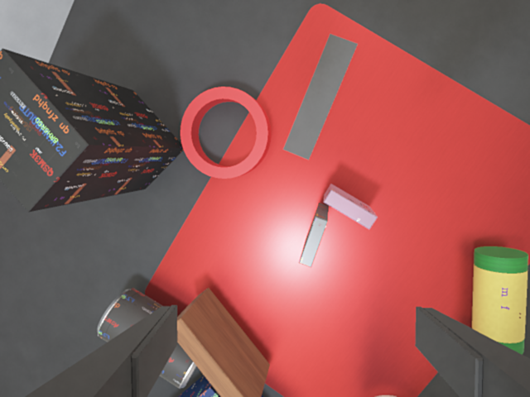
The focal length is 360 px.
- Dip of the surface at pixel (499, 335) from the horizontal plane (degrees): 18°
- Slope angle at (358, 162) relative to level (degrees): 0°
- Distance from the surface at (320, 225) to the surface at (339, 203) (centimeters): 4 cm
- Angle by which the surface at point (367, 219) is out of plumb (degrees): 90°
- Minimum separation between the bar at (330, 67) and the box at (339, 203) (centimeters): 4 cm
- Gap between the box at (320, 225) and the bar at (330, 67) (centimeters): 5 cm
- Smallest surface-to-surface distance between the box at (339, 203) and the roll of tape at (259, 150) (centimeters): 8 cm
